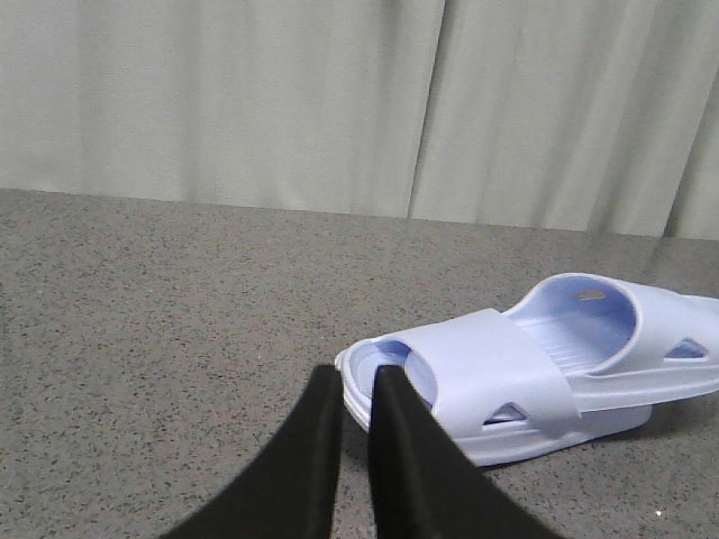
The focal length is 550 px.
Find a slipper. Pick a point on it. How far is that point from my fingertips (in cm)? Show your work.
Where the fingertips would meet: pixel (358, 404), depth ~ 11.6 cm
Slipper: pixel (565, 370), depth ~ 33.3 cm
Ahead = object depth - fingertip depth = 33.3 - 11.6 = 21.7 cm
Right of the fingertips ~ 12.3 cm
Down from the fingertips ~ 4.0 cm
Distance = sqrt(ahead**2 + right**2 + down**2) = sqrt(21.7**2 + 12.3**2 + 4.0**2) = 25.3 cm
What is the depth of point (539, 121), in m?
0.67
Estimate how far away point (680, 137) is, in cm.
72.7
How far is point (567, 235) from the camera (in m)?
0.72
